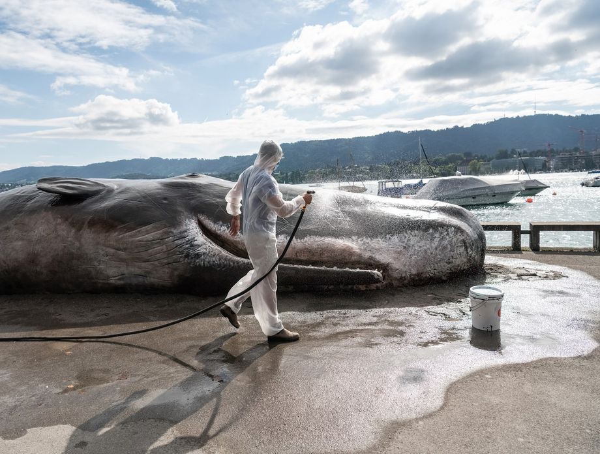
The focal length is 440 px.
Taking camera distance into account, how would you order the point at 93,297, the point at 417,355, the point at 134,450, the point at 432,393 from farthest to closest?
the point at 93,297 > the point at 417,355 > the point at 432,393 > the point at 134,450

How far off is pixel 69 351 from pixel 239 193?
7.91 ft

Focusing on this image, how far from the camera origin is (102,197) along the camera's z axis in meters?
6.54

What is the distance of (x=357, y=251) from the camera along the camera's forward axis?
261 inches

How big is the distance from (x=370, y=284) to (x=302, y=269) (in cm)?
108

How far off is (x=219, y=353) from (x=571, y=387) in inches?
122

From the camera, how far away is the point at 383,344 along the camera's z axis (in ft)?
14.8

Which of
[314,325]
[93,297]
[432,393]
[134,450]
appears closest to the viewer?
[134,450]

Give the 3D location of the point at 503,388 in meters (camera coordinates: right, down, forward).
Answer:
(1.65, 1.30, 3.54)

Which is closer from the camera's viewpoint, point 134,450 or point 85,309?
point 134,450

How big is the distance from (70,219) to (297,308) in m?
3.49

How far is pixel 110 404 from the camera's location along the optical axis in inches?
133

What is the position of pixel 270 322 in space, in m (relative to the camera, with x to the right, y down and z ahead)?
(-0.31, 1.00, 4.61)

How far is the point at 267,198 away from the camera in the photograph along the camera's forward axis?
4.41 metres

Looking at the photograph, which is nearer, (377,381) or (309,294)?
(377,381)

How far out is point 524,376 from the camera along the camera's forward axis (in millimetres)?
3734

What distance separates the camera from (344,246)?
6602 millimetres

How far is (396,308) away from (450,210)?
253 cm

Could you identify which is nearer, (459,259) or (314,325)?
(314,325)

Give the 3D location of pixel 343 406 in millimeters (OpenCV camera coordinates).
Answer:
(326, 1349, 3293)

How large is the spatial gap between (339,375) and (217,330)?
177cm

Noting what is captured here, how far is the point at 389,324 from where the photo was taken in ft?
17.0

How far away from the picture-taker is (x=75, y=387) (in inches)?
145
